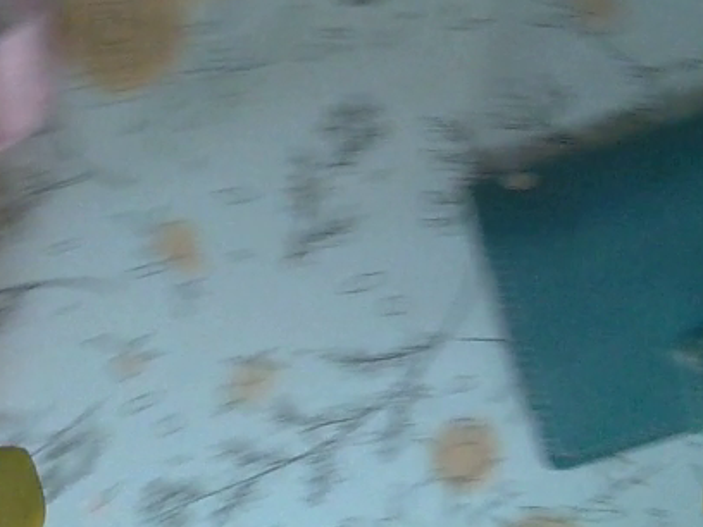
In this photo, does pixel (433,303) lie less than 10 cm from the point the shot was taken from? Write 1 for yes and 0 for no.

0

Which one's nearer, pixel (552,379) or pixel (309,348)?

pixel (552,379)

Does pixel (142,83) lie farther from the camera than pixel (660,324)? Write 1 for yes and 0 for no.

1

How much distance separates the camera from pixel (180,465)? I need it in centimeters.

21.4

